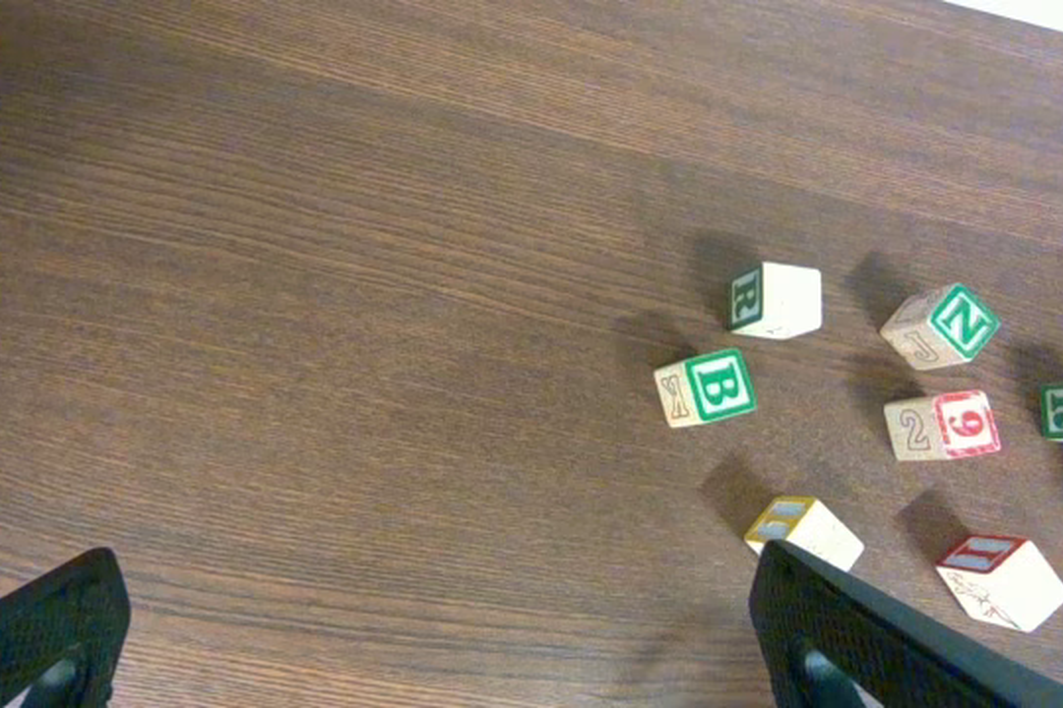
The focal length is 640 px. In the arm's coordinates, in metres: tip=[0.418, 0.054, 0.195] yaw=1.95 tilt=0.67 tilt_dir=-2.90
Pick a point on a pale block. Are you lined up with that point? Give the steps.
Pale block: pixel (1008, 590)
Where the gripper would land if lowered vertically: (391, 520)
Gap right in the image: about 0.285 m
Gap up in the image: about -0.030 m
Image right, in the arm's axes = (cos(yaw), sin(yaw)) = (cos(1.95), sin(1.95)) = (-0.370, 0.929)
Image up, in the arm's axes = (-sin(yaw), cos(yaw)) = (-0.929, -0.370)
Move = gap right * image right + gap up * image up = 0.285 * (-0.370, 0.929) + (-0.030) * (-0.929, -0.370) = (-0.078, 0.276) m
Goal = tip + move = (0.418, 0.054) + (-0.078, 0.276) = (0.340, 0.330) m
Length of the move = sqrt((-0.078)^2 + 0.276^2) = 0.287 m
Lined up (within 0.02 m)? 0.287 >= 0.02, so no
